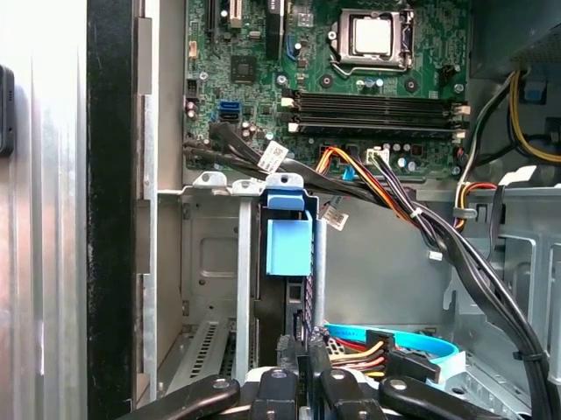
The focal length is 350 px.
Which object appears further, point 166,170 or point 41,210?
point 41,210

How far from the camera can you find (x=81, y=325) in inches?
12.34

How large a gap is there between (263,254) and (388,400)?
8.4 cm

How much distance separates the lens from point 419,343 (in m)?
0.180

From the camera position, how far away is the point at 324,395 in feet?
0.327

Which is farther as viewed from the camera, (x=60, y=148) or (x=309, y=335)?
(x=60, y=148)

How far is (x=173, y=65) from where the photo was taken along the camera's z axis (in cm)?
25.7

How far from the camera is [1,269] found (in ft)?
1.004

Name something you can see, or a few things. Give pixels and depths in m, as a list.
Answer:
- cage (210, 253): 0.313 m
- green motherboard (351, 79): 0.298 m
- disk (287, 246): 0.162 m

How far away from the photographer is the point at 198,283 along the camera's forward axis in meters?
0.312

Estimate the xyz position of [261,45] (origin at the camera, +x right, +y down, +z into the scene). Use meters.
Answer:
(-0.016, -0.144, 0.294)

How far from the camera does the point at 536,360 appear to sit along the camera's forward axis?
19.4cm

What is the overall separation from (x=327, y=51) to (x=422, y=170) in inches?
5.25

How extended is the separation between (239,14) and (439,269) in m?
0.288

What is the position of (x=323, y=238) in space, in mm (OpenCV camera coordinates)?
(21, 12, 173)

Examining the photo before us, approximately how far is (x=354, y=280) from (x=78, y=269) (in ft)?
0.830

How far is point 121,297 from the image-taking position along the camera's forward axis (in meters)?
0.141
